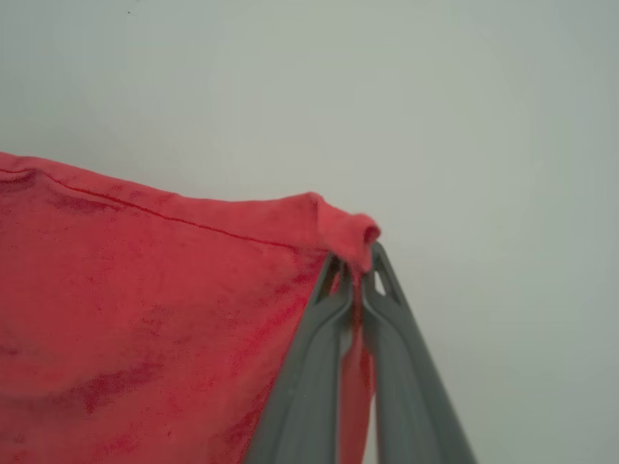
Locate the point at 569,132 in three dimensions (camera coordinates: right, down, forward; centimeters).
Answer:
(20.1, -7.8, 24.4)

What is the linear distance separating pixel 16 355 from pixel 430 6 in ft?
1.216

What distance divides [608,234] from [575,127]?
0.287 feet

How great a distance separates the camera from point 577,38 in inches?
9.25

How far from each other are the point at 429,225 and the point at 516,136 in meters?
0.098

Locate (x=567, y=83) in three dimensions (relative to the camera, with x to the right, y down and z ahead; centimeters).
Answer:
(19.8, -11.5, 24.0)

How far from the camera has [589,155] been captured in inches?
9.48

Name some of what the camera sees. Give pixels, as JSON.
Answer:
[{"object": "hem", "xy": [149, 207]}]

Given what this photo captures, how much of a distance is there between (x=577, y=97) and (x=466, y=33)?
0.326ft

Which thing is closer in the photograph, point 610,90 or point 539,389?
point 610,90

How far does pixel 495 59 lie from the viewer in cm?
25.3

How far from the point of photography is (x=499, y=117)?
257 mm

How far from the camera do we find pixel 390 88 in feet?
0.922

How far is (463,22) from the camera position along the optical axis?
0.257 metres

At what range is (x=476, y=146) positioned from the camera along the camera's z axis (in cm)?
26.5

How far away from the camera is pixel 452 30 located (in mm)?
260
